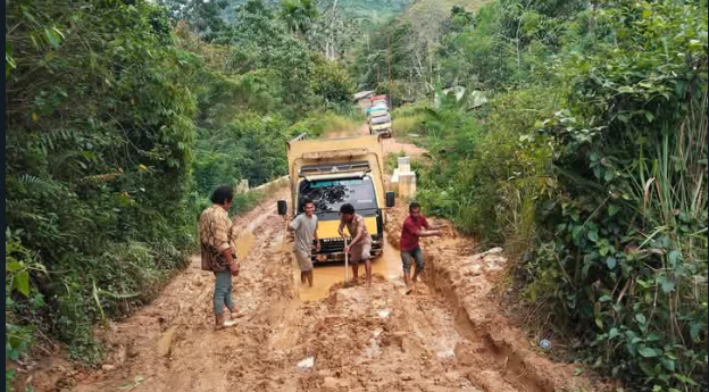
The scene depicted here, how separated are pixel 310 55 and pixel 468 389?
41.1 metres

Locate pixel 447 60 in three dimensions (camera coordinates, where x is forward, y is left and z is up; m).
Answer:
(36.00, -5.56, 8.12)

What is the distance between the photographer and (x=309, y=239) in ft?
31.9

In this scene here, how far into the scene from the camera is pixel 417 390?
5.70 m

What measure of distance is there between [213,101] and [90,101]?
17538 mm

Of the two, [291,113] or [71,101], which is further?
[291,113]

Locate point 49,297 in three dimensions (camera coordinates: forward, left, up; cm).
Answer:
(693, 353, -117)

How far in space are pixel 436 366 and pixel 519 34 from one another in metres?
22.8

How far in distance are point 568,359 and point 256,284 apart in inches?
255

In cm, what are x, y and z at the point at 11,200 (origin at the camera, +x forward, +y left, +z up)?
(641, 366, -5)

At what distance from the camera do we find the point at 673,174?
5535 millimetres

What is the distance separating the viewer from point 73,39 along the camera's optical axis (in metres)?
6.29

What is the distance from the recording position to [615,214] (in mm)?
5730

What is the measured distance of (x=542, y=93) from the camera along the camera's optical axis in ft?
37.6

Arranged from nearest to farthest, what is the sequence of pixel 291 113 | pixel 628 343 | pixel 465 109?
pixel 628 343
pixel 465 109
pixel 291 113

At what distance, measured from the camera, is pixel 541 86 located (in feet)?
41.0

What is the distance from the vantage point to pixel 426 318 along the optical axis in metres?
8.42

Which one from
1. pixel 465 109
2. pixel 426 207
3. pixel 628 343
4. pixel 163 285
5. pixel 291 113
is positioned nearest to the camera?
pixel 628 343

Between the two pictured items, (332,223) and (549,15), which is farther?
(549,15)

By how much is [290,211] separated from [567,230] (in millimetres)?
12624

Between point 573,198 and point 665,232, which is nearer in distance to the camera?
point 665,232

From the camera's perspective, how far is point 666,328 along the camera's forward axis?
4941mm

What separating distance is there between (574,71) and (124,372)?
19.5 ft
